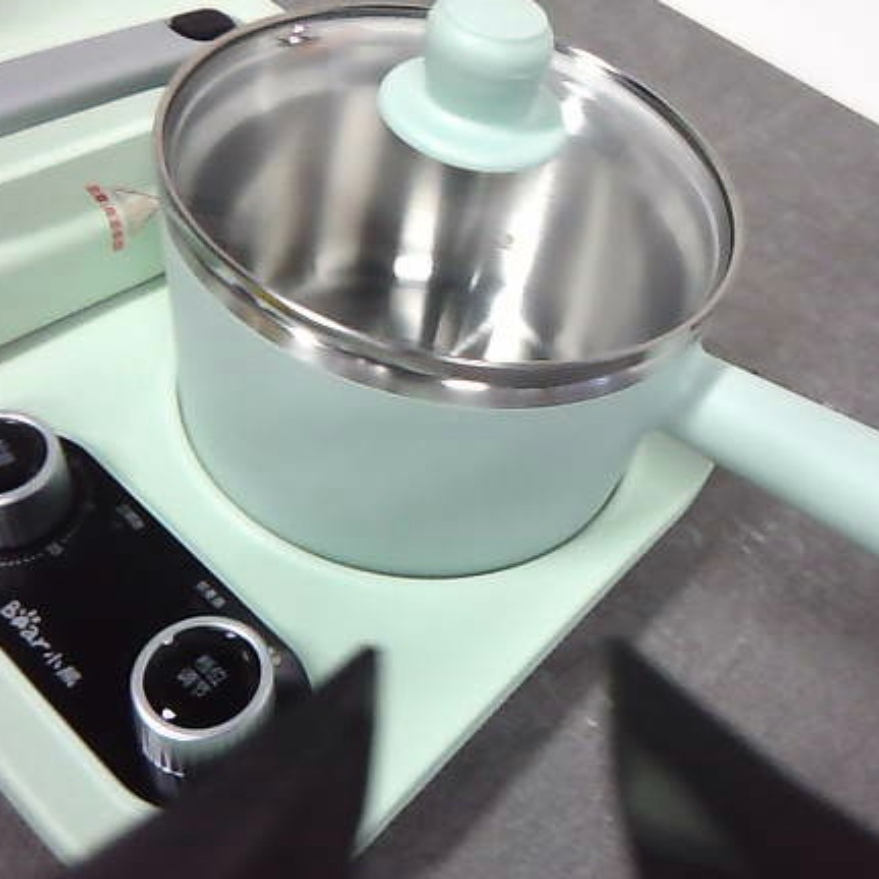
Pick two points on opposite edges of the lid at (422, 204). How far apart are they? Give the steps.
Actual size ≈ 14.9 cm
Edges: (157, 134), (721, 283)
Size in pixels = sqrt((721 - 157)^2 + (283 - 134)^2) = 583 px
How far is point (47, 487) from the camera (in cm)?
24.5
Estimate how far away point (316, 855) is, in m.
0.09
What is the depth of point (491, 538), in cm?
26.0
